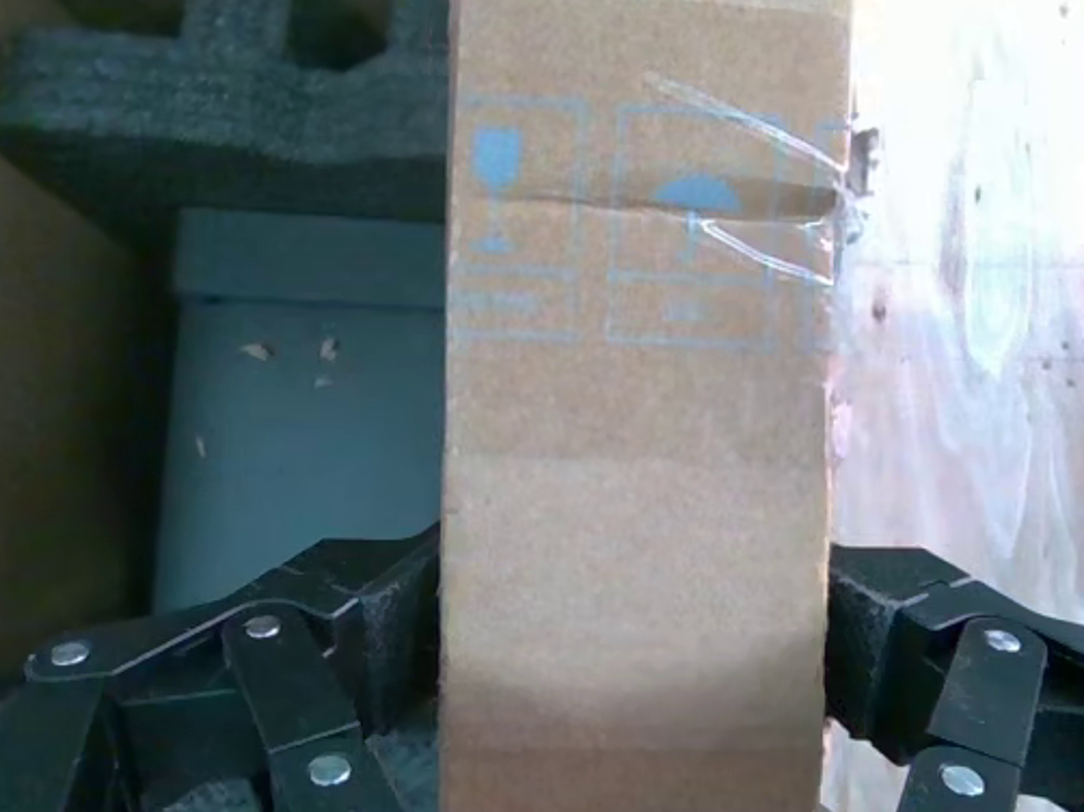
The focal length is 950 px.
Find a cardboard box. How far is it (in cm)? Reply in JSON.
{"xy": [651, 57], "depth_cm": 12.0}
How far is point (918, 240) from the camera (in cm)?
40.1
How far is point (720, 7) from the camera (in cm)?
11.9
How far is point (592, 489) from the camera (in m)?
0.122
